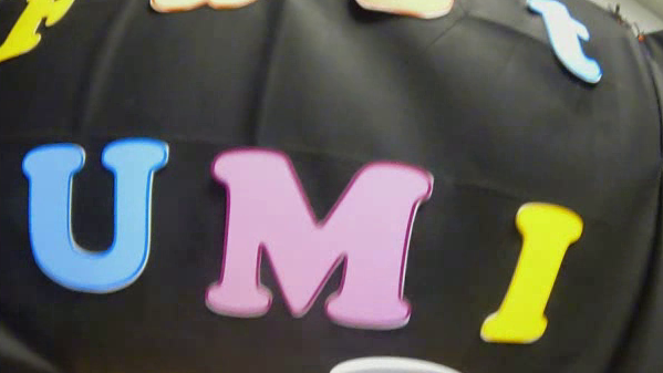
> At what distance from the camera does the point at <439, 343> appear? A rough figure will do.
60 centimetres
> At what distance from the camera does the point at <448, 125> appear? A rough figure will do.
61 centimetres
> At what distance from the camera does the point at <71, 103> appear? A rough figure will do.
59 centimetres
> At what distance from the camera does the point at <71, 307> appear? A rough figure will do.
58 centimetres
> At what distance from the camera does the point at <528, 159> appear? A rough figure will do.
61 centimetres
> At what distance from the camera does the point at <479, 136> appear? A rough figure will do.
61 centimetres
